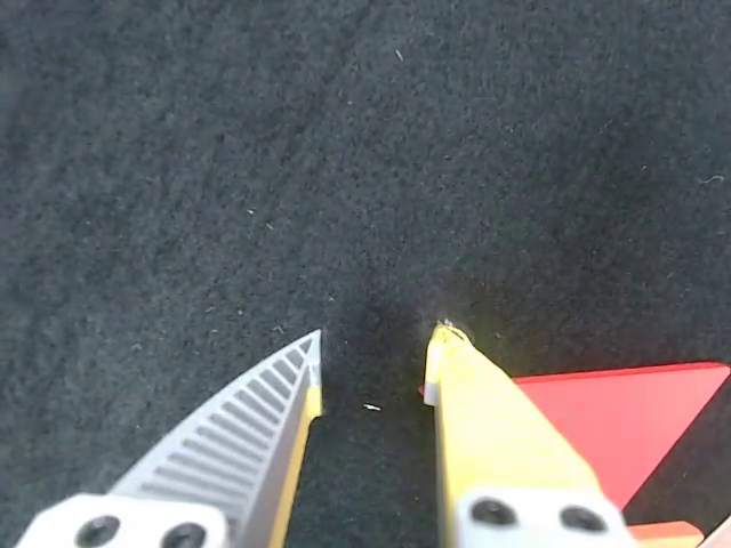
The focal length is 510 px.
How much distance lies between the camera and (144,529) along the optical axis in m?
0.07

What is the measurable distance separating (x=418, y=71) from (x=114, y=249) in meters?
0.10

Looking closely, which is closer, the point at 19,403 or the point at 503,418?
the point at 503,418

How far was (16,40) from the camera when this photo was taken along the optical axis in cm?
13.4

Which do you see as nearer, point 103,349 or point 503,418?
point 503,418

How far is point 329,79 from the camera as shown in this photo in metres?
0.14

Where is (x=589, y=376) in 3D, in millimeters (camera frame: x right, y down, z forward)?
(67, 30, 154)

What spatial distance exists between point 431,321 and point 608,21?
4.02 inches

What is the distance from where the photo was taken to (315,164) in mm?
144

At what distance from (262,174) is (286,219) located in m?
0.01

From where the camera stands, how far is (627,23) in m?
0.15

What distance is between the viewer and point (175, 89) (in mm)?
139

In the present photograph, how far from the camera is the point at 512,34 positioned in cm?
14.8

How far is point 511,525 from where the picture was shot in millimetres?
73

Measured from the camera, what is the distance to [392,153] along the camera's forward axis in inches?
5.74

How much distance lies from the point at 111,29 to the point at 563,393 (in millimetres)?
161

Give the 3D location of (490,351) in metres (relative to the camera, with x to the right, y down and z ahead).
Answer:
(0.037, 0.022, 0.151)

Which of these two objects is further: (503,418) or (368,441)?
(368,441)

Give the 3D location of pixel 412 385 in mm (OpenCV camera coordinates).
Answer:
(14, 32, 148)

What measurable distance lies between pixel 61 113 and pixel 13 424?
8.3cm

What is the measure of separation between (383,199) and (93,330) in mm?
86
